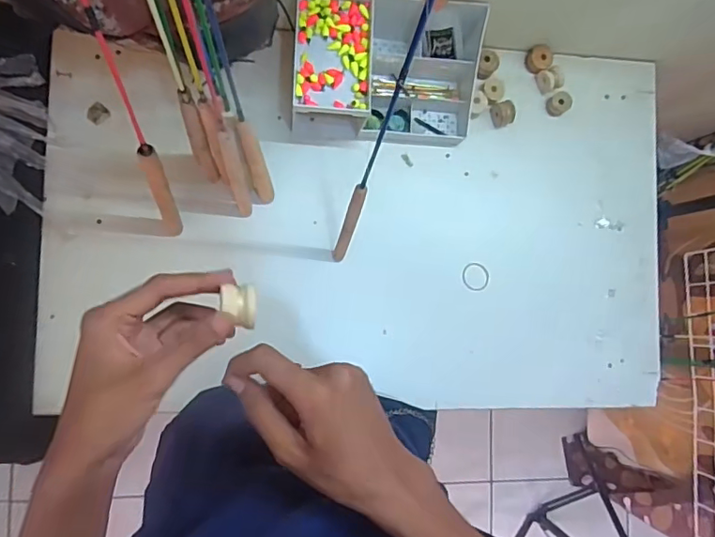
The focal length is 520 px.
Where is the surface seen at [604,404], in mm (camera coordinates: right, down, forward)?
(342, 187, 725)

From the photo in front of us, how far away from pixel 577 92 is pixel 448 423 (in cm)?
100.9

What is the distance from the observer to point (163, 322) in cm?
38.3

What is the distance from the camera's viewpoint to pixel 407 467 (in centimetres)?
36.9

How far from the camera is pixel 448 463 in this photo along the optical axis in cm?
145.6

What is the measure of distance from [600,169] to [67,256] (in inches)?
27.82

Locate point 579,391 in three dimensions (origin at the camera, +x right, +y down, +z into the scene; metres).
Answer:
(0.306, 0.170, 0.724)

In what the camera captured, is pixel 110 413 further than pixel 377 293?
No

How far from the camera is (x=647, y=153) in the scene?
744 mm

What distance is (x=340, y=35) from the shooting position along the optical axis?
0.612 metres

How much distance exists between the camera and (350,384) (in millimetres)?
348

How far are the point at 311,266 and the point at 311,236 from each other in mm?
40

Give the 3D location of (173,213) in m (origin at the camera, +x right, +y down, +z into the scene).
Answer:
(-0.215, -0.064, 0.610)

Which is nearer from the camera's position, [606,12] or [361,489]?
[361,489]

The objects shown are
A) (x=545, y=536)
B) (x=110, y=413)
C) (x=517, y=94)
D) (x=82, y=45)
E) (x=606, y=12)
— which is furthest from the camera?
(x=545, y=536)

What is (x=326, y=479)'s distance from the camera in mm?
331

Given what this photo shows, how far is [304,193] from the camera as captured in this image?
2.211ft

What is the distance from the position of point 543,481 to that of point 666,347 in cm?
49.1

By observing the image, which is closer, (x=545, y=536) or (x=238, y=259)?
(x=238, y=259)

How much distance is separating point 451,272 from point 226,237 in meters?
0.301

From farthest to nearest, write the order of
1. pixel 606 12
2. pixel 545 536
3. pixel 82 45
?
pixel 545 536 → pixel 606 12 → pixel 82 45

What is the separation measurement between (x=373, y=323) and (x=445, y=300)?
0.330 feet

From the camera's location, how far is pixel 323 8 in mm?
610
